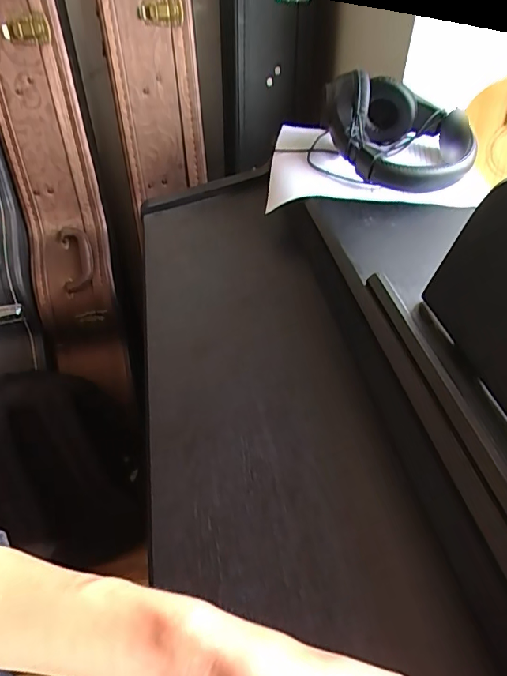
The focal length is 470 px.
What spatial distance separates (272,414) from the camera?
409 mm

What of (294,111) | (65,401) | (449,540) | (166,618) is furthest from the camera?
(294,111)

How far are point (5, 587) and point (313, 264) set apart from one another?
38.0 cm

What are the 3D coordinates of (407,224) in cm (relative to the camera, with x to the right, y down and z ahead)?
(16.6, -12.2, 50.1)

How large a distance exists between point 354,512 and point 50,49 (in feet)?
3.222

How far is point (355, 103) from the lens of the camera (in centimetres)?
56.3

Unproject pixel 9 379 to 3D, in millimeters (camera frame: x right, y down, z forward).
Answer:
(-471, 80, 900)

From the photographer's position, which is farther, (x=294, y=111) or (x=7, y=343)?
(x=294, y=111)

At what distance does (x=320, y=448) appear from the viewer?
1.229ft

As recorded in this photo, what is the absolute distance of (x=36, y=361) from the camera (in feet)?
3.139

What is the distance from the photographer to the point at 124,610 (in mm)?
235

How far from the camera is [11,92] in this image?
0.864 m

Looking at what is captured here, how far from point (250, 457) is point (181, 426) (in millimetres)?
75

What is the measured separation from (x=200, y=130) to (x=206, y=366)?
71.4 centimetres

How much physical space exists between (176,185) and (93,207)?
0.182m

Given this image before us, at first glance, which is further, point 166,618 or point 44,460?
point 44,460

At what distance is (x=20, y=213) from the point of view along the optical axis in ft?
3.133

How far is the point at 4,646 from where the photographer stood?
10.17 inches

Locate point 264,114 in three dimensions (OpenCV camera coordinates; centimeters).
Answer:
(2.6, -50.7, 106.0)

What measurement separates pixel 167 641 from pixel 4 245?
0.869m

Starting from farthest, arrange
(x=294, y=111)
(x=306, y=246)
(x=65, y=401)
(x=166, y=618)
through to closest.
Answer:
1. (x=294, y=111)
2. (x=65, y=401)
3. (x=306, y=246)
4. (x=166, y=618)

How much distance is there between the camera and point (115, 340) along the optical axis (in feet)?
3.235
